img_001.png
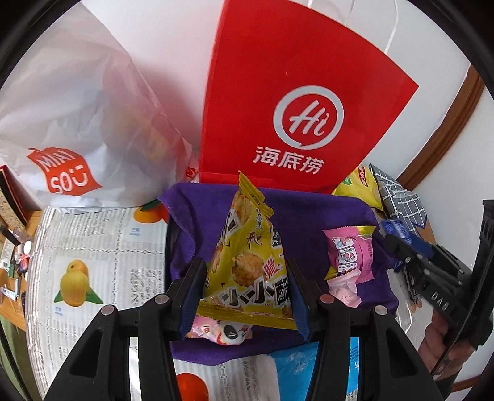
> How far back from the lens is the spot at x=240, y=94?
154 mm
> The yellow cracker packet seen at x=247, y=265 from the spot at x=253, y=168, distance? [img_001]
180 mm
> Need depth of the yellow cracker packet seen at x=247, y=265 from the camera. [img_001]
85 mm
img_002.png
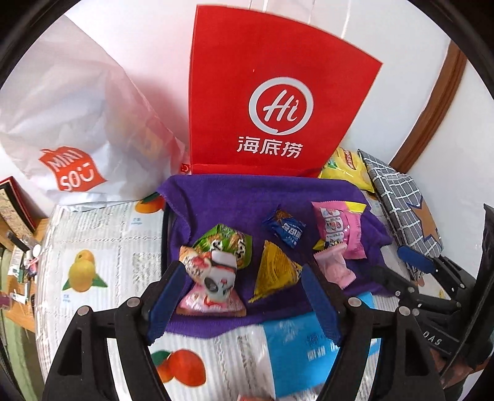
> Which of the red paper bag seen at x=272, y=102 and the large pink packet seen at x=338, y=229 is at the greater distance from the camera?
The large pink packet
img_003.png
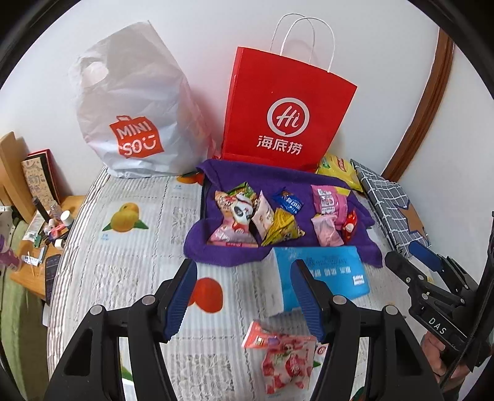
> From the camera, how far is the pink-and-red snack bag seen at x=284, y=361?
174 mm
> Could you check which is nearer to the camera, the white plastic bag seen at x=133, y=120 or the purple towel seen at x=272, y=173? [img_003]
The white plastic bag
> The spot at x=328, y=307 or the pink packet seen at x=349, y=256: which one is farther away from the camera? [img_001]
The pink packet seen at x=349, y=256
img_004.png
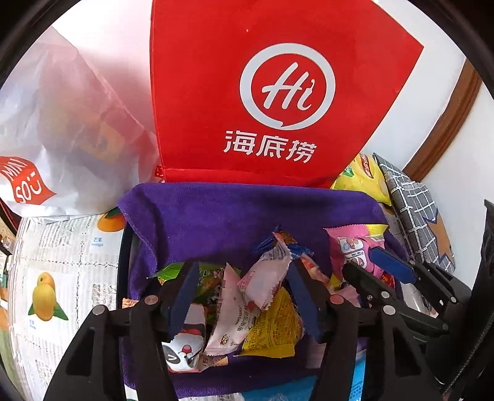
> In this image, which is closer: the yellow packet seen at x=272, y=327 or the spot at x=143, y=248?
The yellow packet seen at x=272, y=327
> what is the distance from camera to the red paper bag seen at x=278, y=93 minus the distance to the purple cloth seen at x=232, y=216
-93 mm
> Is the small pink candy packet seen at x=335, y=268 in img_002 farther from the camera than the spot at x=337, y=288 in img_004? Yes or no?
Yes
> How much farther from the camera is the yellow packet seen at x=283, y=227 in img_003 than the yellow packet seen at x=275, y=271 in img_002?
82 mm
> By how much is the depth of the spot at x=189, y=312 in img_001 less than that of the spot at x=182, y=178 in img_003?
302 mm
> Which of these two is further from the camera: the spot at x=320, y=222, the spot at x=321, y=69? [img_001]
The spot at x=320, y=222
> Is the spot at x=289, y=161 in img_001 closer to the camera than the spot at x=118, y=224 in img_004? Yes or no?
No
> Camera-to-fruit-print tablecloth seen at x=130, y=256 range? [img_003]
249 mm
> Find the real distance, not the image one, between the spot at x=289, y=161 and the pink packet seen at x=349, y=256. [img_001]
149 mm
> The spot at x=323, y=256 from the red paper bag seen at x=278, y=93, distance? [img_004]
192 mm
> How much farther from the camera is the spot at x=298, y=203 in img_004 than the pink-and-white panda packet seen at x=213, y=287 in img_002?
78 mm
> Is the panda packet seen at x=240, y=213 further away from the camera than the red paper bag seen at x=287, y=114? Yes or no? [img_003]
No
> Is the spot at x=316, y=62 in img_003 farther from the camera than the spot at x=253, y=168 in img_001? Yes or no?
Yes
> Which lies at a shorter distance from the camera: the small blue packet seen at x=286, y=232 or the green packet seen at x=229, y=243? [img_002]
The green packet
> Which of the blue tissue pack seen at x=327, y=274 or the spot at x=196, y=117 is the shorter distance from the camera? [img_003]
The blue tissue pack seen at x=327, y=274
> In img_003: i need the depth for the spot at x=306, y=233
345 mm
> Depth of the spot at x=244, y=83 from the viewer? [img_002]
176 mm
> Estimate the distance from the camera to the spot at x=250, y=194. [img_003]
313 mm
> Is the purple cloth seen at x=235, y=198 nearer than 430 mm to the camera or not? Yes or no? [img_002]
Yes
